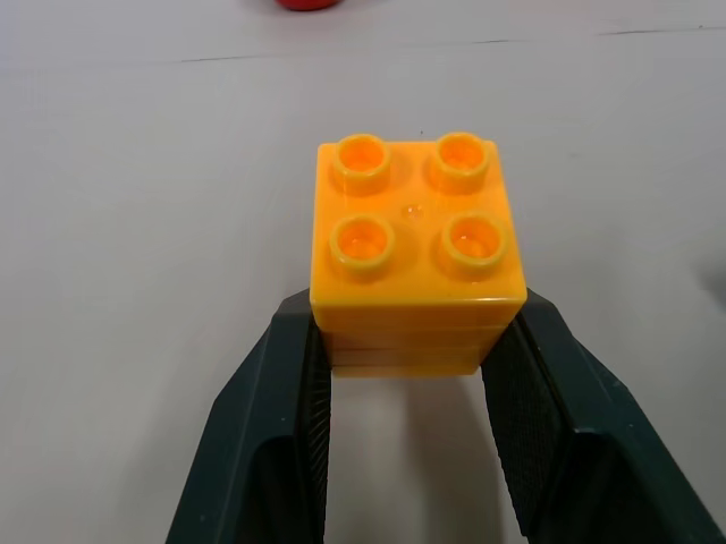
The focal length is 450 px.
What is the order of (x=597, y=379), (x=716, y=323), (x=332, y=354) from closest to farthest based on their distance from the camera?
(x=597, y=379)
(x=332, y=354)
(x=716, y=323)

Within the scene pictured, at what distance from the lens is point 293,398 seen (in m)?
0.061

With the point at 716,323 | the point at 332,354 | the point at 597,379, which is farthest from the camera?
the point at 716,323

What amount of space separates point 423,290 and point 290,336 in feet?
0.074

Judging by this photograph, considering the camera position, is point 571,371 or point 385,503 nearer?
point 571,371

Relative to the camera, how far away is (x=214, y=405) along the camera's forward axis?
0.063 meters

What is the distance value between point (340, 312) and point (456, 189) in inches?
1.15

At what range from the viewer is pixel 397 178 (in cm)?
8.1

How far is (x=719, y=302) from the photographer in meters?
0.128

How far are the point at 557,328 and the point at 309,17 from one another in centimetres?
27.6

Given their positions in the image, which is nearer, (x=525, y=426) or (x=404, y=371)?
(x=525, y=426)

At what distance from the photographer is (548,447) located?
61 millimetres

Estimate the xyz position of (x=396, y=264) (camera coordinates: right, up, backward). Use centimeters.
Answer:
(0.5, 0.1, -7.1)

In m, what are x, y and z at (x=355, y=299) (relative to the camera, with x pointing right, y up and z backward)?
(-0.001, -0.004, -0.069)

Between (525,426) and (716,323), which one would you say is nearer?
(525,426)

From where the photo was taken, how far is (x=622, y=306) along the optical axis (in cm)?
12.9

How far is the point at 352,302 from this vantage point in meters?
0.069

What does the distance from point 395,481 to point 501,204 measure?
0.065m

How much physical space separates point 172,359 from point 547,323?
0.099 m

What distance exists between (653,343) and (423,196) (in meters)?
0.086

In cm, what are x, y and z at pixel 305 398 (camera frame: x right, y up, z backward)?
(-0.8, -1.7, -6.3)

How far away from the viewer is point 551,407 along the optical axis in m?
0.060

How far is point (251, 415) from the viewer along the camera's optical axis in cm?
6.0
